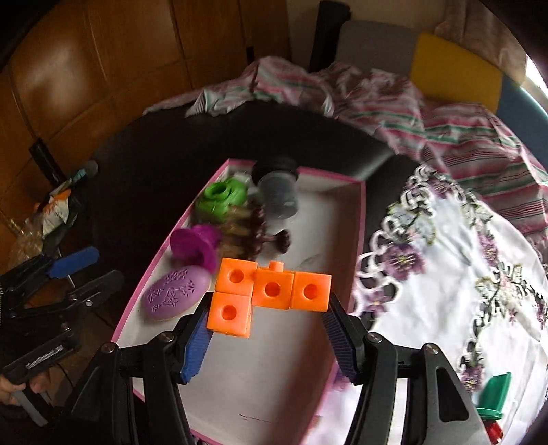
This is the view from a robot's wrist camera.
[request] Compute the depth of the surface at column 334, row 271 in camera coordinates.
[reply] 203 mm
[request] depth of the surface at column 422, row 156
[reply] 415 mm
[request] closer one? the surface at column 159, row 132 / the surface at column 210, row 315
[reply] the surface at column 210, row 315
[request] Which of the surface at column 434, row 167 or the surface at column 159, row 238 is the shorter distance from the camera?
[reply] the surface at column 159, row 238
[request] i need the depth for the surface at column 264, row 100
[reply] 519 mm
